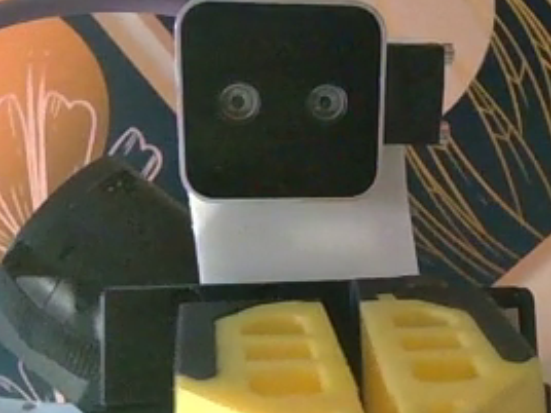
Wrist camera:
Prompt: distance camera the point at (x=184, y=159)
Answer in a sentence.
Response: The scene depth at the point at (x=184, y=159) is 6.7 inches.

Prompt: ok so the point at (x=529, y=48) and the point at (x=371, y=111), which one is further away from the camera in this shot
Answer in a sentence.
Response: Of the point at (x=529, y=48) and the point at (x=371, y=111), the one sitting further away is the point at (x=529, y=48).

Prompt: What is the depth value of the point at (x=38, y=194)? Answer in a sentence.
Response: The camera sees the point at (x=38, y=194) at a depth of 30.3 inches.

